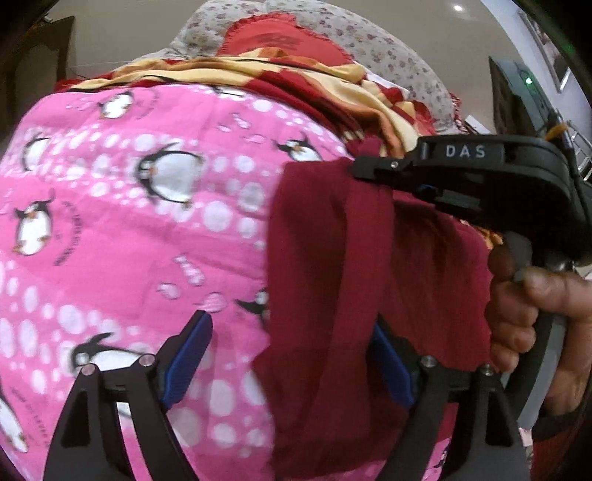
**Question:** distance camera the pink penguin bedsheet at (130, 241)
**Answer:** The pink penguin bedsheet at (130, 241) sits about 4.7 inches away.

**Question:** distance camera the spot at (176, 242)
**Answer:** The spot at (176, 242) sits about 5.3 inches away.

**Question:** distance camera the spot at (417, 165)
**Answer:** The spot at (417, 165) sits about 3.9 inches away.

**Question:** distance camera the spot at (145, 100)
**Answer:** The spot at (145, 100) sits about 5.5 inches away.

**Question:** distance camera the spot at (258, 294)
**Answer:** The spot at (258, 294) sits about 5.8 inches away.

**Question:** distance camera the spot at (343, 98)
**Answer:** The spot at (343, 98) sits about 9.6 inches away.

